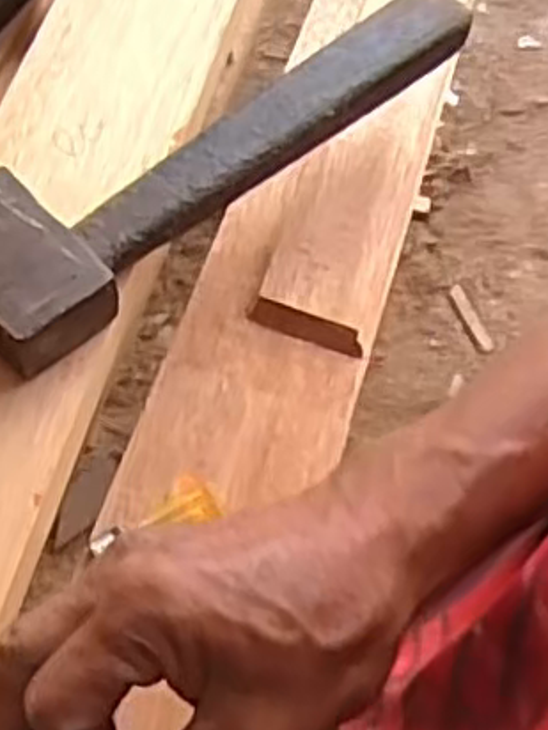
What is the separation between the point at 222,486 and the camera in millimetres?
554

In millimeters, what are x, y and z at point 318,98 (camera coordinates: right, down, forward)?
(24, -142, 562)

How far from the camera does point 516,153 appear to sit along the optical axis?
171.8 cm

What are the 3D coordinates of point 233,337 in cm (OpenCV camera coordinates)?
(-2.3, -1.6, 60.2)

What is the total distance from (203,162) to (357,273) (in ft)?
0.44

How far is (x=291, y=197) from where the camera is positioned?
0.64 m

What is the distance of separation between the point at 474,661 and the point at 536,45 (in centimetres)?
164.1

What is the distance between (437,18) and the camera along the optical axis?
596 millimetres

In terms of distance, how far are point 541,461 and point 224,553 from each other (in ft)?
0.34

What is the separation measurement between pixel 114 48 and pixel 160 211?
5.31 inches

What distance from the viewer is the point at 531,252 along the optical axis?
1.63 metres

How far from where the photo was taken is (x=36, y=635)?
1.125 ft

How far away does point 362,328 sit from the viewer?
24.16 inches

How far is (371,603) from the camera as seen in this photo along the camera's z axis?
0.33m

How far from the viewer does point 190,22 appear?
0.61 metres

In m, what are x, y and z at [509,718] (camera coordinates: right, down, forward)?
(0.069, 0.103, 0.346)
